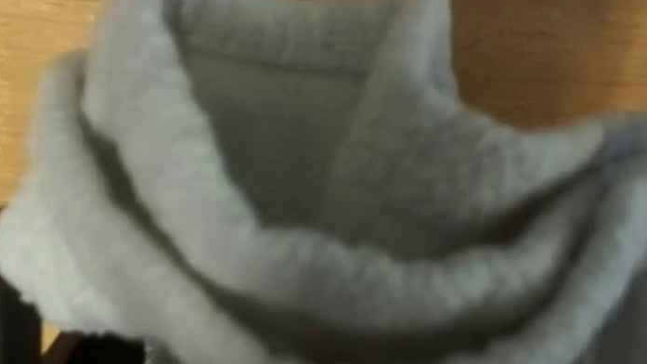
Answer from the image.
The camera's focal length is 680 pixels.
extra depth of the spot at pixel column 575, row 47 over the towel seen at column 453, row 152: 16.1 cm.
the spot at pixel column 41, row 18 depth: 22.7 cm.
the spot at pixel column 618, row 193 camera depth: 7.9 cm.
